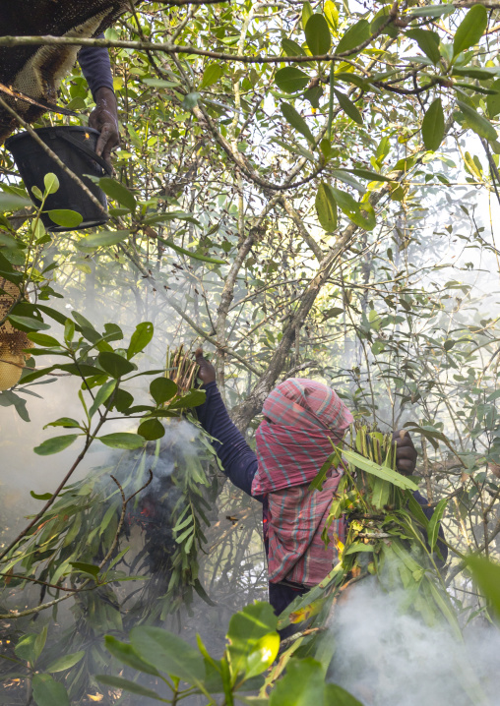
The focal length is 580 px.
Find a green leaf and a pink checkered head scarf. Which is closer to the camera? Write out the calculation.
Green leaf: pixel (249, 633), depth ≈ 63.1 cm
Pink checkered head scarf: pixel (291, 478), depth ≈ 186.3 cm
Compare the depths: 63.1 < 186.3
Closer: green leaf
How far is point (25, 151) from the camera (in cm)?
125.3
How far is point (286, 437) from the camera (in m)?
1.883
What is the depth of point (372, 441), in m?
1.275
